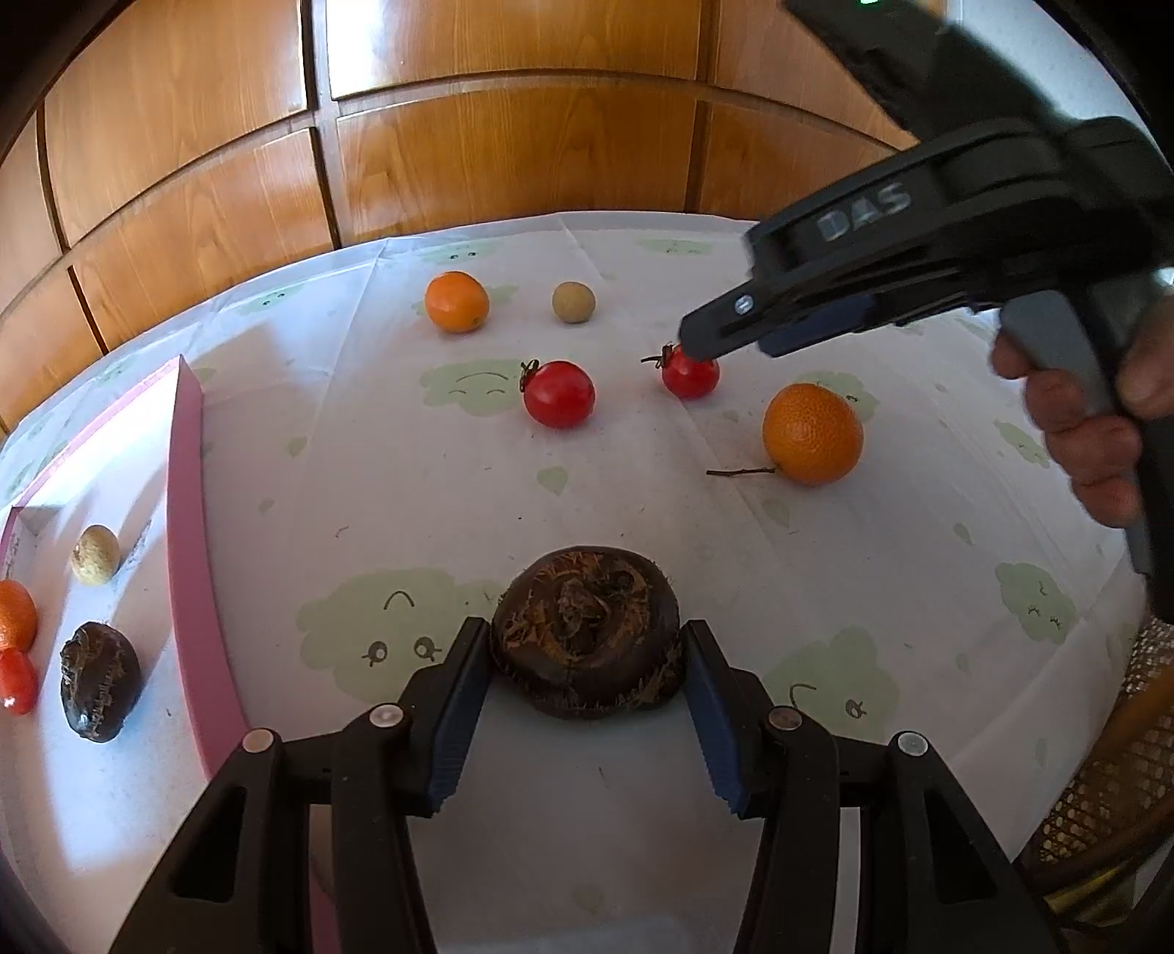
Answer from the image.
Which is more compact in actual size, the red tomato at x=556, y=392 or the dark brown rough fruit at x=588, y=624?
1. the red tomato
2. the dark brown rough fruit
1.
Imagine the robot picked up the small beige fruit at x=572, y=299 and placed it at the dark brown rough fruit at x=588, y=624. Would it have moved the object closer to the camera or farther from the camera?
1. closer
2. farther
1.
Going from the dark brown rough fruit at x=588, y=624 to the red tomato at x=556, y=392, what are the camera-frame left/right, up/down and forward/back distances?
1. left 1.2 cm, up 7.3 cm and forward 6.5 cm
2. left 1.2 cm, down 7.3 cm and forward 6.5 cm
1.
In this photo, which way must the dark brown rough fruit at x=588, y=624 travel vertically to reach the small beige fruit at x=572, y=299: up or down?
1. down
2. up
2.
